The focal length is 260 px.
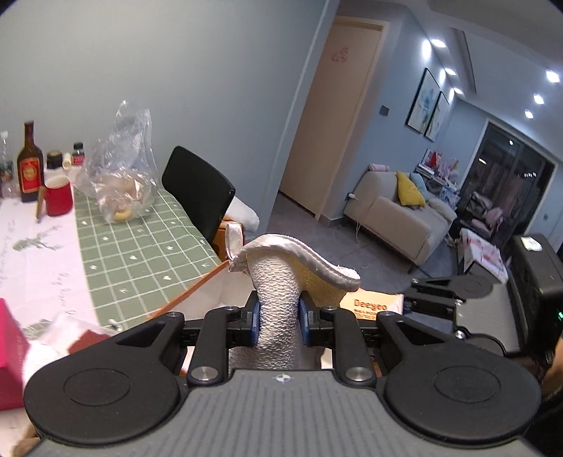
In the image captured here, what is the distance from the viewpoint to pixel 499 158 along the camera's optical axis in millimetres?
3298

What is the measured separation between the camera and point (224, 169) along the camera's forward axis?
1296mm

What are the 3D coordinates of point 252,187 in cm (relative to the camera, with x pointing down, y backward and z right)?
(-27.8, -152.6, -17.4)

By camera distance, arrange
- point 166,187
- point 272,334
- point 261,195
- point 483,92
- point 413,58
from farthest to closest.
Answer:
1. point 483,92
2. point 413,58
3. point 261,195
4. point 166,187
5. point 272,334

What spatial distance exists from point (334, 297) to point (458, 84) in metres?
4.503

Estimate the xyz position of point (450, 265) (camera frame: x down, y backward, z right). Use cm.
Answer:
(37.8, -277.1, 209.6)

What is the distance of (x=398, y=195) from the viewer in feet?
8.955

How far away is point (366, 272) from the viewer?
7.059 feet

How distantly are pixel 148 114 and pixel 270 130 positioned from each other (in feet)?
2.353

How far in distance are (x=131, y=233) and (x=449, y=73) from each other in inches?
161.28

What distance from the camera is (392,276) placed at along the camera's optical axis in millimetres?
2209

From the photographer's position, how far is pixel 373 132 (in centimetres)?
228.1

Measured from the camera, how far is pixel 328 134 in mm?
2415

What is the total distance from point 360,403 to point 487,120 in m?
5.166

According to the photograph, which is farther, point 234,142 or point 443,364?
point 234,142

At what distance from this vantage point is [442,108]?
3140mm

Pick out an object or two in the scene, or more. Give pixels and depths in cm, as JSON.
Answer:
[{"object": "mitt", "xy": [282, 278], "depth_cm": 12.7}]

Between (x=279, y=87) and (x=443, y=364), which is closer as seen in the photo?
(x=443, y=364)
